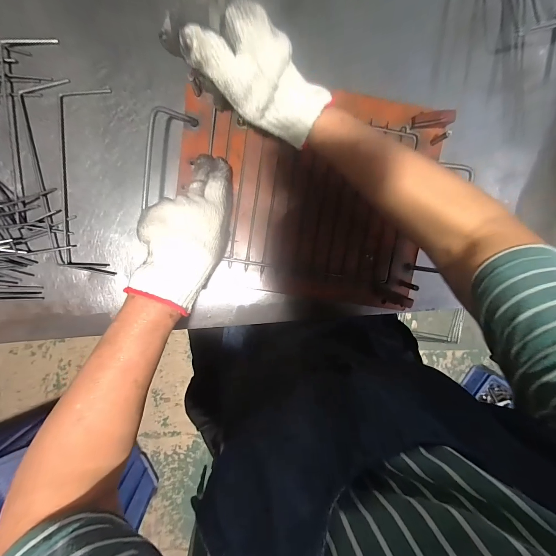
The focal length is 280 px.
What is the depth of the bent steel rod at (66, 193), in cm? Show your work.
Endpoints: (87, 90), (89, 272)
Real size ≈ 21.6 cm
Size in the image = √((89 − 87)² + (272 − 90)²) = 182 px
Distance = focal length × real size / size in the image = 280 × 21.6 / 182 = 33.2 cm
